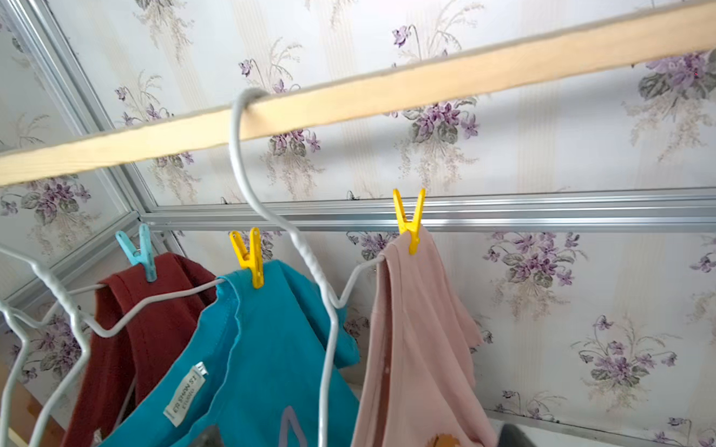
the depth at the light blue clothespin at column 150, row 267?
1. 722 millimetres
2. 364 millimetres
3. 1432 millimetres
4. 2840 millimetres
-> 2
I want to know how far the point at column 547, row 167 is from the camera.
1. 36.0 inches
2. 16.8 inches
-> 2
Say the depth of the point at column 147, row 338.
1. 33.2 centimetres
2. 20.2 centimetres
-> 1
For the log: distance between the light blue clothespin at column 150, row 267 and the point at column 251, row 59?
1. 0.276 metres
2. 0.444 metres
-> 1
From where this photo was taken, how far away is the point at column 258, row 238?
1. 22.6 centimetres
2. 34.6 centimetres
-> 2
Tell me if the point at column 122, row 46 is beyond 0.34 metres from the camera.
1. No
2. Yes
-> 2
